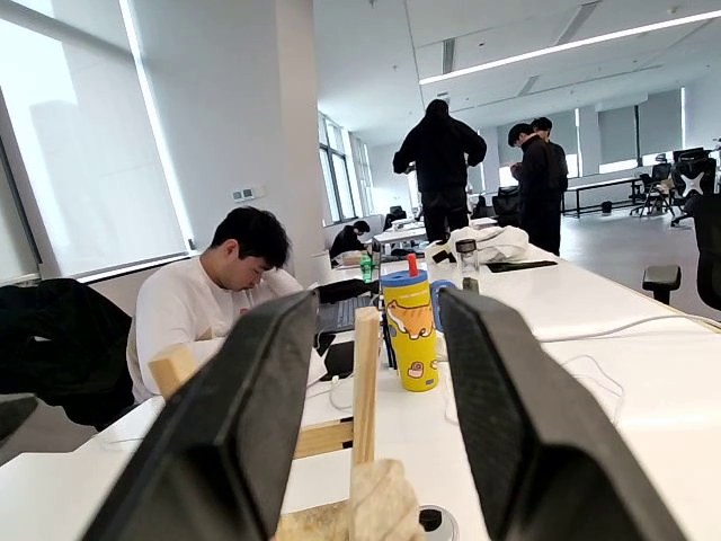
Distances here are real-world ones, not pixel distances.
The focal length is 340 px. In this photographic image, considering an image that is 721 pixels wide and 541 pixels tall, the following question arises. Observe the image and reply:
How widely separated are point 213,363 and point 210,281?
1.11 meters

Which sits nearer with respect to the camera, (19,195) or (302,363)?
(302,363)

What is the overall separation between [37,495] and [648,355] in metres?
0.98

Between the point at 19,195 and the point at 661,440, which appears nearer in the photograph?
the point at 661,440

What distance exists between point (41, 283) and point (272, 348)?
1562mm

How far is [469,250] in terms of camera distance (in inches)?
40.88

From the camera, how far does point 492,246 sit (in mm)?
1416

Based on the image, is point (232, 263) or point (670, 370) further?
point (232, 263)

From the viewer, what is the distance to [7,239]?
1.54 metres

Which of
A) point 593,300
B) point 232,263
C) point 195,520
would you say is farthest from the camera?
point 232,263

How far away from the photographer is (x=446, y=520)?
344mm

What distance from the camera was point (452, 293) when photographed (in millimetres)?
87

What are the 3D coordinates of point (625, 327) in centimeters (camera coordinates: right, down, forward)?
(51.4, 8.3, 68.3)

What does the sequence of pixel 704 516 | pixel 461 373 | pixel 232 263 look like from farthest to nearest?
pixel 232 263 > pixel 704 516 > pixel 461 373

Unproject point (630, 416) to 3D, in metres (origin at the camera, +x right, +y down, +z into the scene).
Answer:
(0.342, 0.170, 0.445)

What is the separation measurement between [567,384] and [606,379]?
592 mm

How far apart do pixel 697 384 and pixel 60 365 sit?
1.54 metres

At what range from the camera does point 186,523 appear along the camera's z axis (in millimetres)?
53

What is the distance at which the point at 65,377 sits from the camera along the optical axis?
1.06m

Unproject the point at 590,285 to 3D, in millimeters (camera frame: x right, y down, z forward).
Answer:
(640, 0, 984)

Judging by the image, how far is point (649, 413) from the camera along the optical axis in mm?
443

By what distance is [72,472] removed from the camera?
540mm

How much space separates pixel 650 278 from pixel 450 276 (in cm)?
63.6
